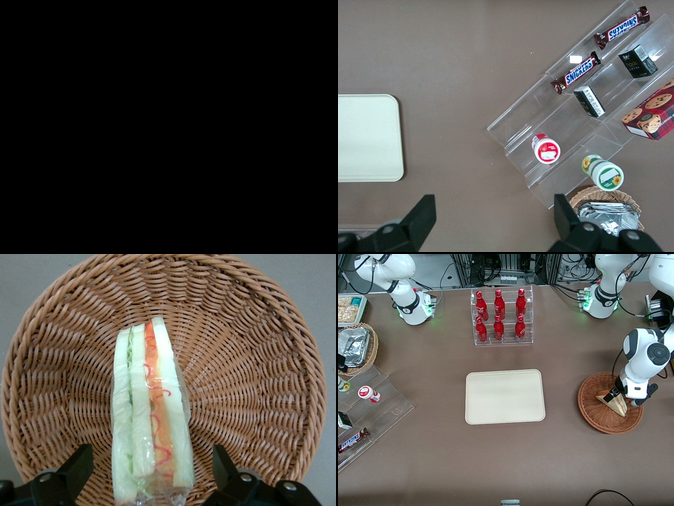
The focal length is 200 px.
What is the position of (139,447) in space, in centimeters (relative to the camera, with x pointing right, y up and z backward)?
(-1.8, -3.9, -12.2)

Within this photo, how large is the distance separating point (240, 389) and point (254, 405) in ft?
0.082

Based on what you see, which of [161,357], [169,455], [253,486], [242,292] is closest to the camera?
[253,486]

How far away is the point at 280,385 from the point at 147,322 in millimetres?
150

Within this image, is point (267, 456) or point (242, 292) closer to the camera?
point (242, 292)

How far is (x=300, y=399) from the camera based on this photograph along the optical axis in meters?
0.195

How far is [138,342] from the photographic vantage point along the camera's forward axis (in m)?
0.167

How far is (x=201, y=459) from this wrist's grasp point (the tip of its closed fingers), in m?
0.093

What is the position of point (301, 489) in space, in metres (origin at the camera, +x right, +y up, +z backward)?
(0.061, -0.049, -0.094)

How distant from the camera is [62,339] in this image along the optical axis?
0.640 ft

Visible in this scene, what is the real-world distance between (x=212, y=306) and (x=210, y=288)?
0.067ft

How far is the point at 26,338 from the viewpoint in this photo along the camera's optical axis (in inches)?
6.75

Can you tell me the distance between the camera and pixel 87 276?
166 millimetres

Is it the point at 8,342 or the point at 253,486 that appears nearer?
the point at 253,486

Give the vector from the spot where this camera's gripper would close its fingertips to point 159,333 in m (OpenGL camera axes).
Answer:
(0.004, 0.093, -0.003)

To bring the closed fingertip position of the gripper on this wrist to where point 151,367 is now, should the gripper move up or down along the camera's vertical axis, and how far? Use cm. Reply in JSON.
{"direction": "up", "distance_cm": 6.4}

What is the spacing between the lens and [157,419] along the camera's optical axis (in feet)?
0.429

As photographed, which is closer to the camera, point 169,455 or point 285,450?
point 169,455

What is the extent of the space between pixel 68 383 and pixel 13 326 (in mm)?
87

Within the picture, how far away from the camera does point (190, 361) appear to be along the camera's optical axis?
219mm

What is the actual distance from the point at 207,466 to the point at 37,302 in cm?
23.5

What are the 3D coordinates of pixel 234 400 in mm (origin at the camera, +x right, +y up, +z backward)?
(72, -19, -225)

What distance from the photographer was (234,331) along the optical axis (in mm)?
217

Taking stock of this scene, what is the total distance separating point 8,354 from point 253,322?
8.76 inches

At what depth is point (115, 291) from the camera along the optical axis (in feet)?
0.614

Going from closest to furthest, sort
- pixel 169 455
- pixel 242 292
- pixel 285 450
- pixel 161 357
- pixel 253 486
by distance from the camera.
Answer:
pixel 253 486 → pixel 169 455 → pixel 161 357 → pixel 242 292 → pixel 285 450

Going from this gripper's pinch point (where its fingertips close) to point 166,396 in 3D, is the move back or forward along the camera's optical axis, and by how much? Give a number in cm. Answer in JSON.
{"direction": "back", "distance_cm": 2.4}
